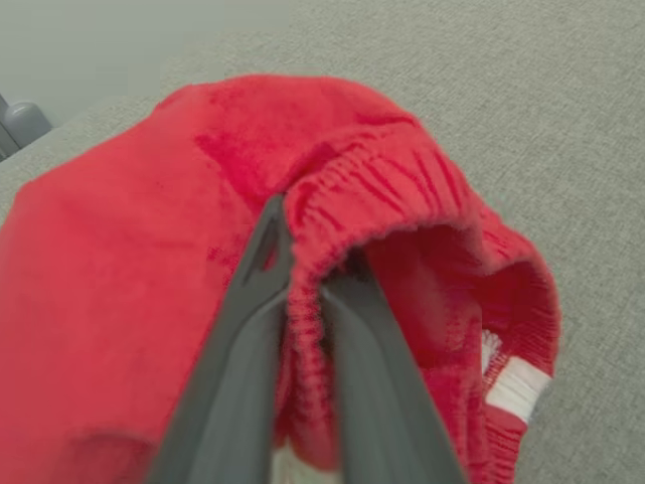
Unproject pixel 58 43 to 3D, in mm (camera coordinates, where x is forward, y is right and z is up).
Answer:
(521, -302, 226)

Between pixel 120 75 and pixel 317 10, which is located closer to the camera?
pixel 317 10

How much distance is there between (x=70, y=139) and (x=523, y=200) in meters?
0.263

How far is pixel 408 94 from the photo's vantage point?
28.4 cm

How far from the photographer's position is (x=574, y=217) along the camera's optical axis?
0.750 ft

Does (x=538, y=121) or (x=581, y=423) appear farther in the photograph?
(x=538, y=121)

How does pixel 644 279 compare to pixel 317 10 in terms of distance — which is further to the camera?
pixel 317 10

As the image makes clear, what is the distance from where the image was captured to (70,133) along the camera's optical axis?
0.303 metres

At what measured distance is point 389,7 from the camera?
34.8 centimetres

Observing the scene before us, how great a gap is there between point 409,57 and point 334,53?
4.9 cm

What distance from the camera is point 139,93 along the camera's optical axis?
314mm

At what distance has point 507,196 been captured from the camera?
0.236 meters

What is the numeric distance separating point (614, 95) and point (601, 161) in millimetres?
57

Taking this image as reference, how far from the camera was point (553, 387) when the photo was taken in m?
0.188

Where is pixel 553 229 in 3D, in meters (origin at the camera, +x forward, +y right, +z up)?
(0.225, 0.102, 0.006)

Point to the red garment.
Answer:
[98,322]

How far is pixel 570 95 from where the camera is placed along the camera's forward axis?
0.910 ft

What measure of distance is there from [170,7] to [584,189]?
1.820ft
